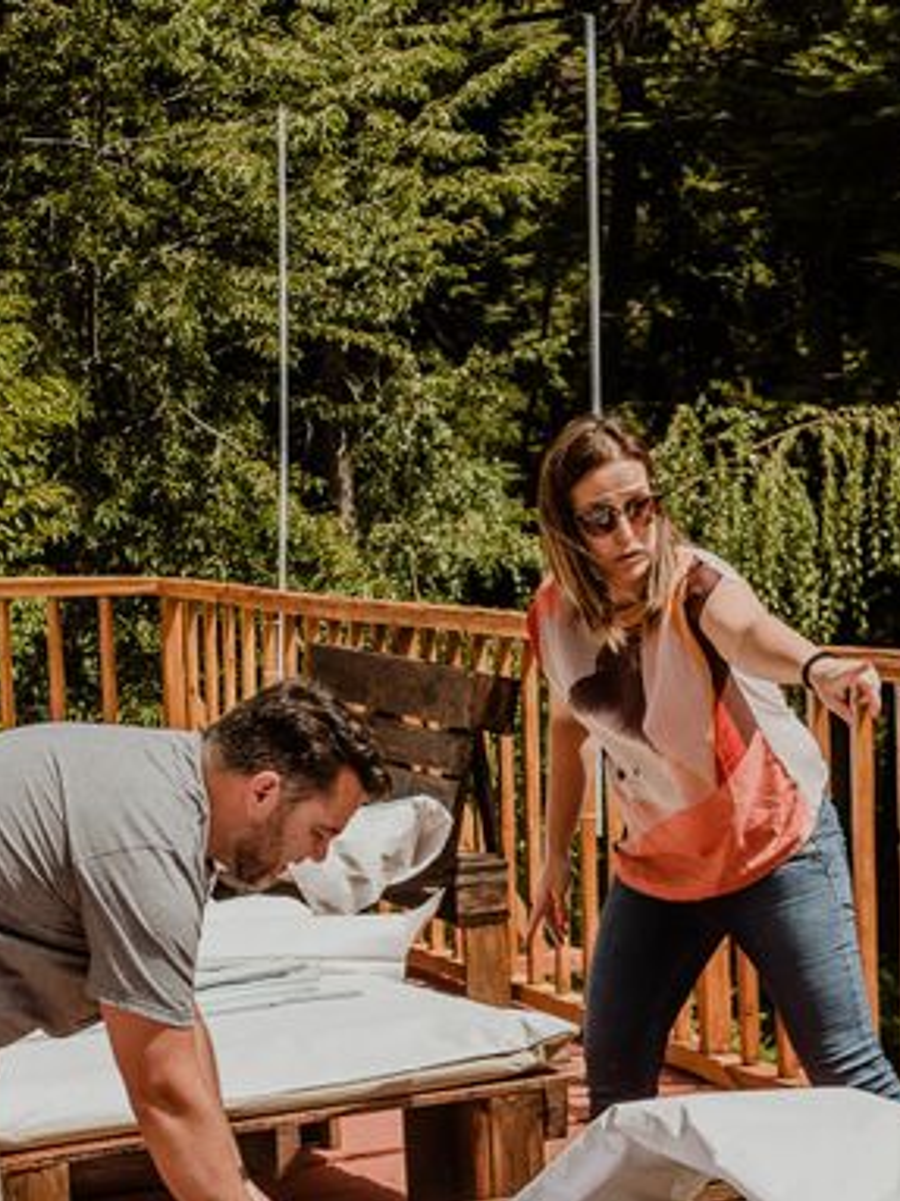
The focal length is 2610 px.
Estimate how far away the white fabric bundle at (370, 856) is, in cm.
503.1
